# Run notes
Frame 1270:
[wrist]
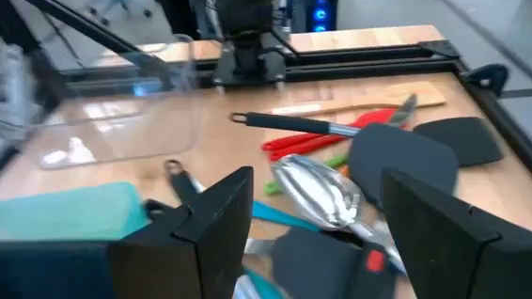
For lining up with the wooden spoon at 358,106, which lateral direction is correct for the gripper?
right
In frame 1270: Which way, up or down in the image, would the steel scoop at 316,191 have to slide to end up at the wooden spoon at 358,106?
up
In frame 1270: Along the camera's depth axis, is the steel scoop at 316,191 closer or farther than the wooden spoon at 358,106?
closer
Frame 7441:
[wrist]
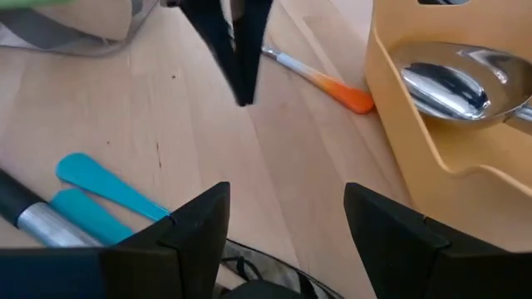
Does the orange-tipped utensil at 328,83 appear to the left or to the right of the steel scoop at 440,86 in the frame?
left
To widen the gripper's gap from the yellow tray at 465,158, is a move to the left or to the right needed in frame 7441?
left
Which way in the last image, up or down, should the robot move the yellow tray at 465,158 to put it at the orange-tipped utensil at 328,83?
up
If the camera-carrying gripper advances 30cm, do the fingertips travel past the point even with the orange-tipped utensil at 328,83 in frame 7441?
yes
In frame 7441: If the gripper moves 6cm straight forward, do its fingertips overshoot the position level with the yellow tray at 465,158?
no
